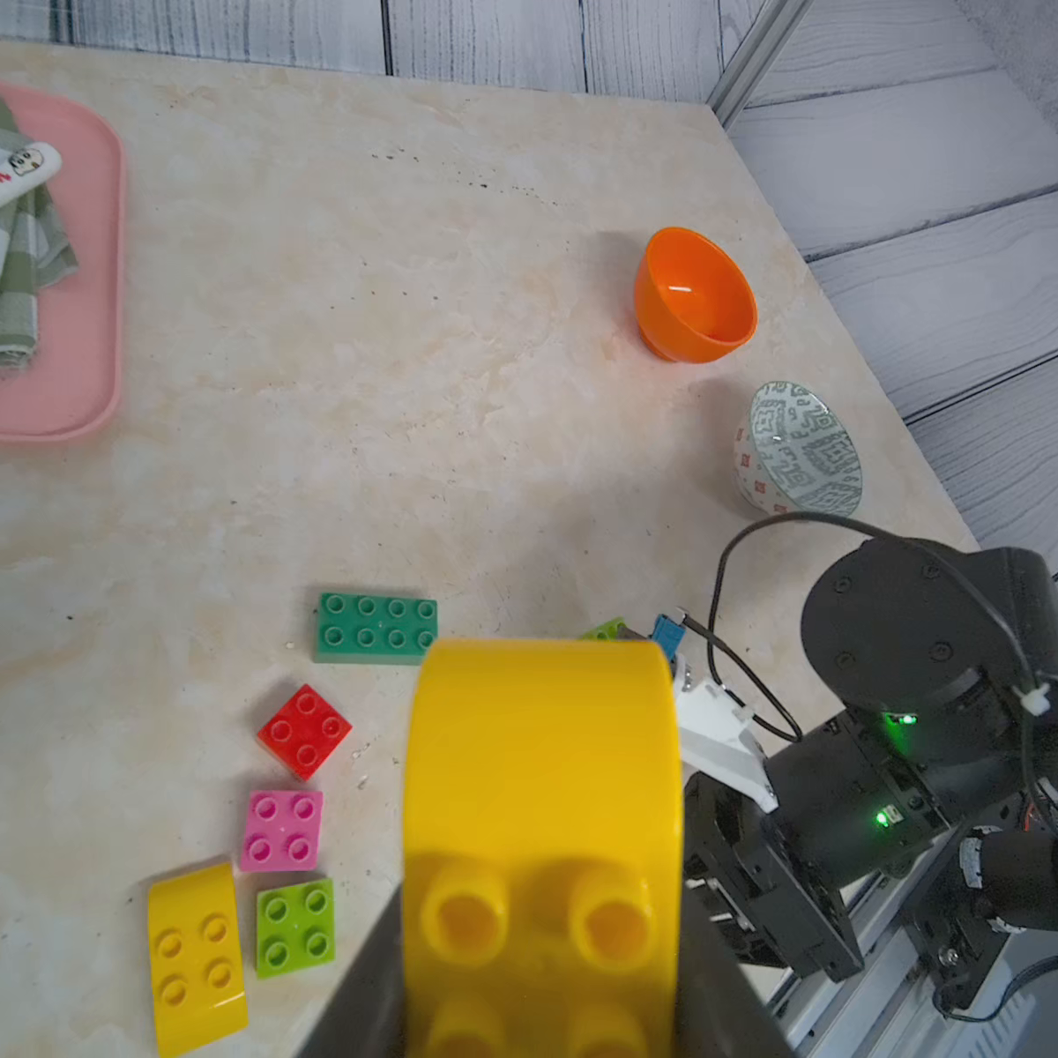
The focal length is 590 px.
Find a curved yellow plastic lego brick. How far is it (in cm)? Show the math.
Location: (538, 778)
Endpoints: (403, 849), (682, 849)
Apparent size = 682 - 403 = 279 px
True size ≈ 3.2 cm
Depth = focal length * true size / apparent size = 590 * 3.2 / 279 = 6.8 cm
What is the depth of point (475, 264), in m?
0.45
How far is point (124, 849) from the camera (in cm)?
25.3
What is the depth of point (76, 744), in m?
0.26
